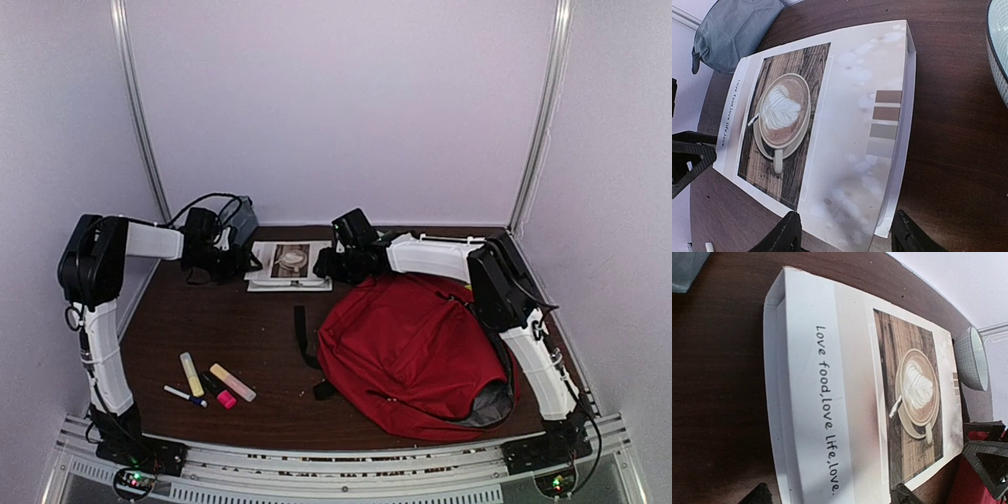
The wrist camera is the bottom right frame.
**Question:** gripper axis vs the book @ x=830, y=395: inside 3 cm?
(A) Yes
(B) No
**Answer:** B

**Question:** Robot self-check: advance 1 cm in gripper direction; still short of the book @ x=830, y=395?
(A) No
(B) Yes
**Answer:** B

